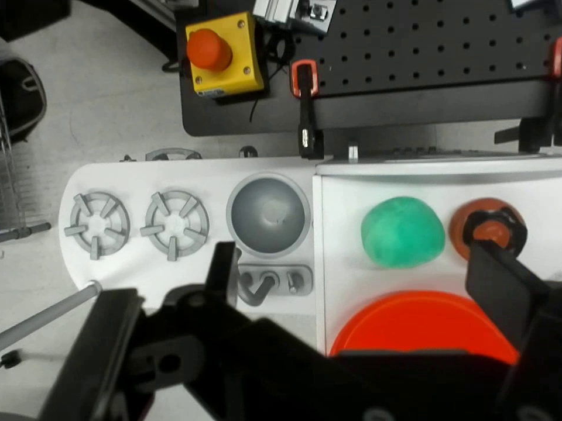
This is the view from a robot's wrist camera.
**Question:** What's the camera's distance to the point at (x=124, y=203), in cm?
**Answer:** 87.4

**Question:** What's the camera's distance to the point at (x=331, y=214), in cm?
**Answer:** 41.2

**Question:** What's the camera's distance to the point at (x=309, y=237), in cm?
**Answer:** 81.1

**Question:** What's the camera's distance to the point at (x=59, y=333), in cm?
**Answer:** 148.1

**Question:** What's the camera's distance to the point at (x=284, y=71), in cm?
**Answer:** 51.1

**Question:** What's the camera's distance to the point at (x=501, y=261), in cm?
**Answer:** 14.2

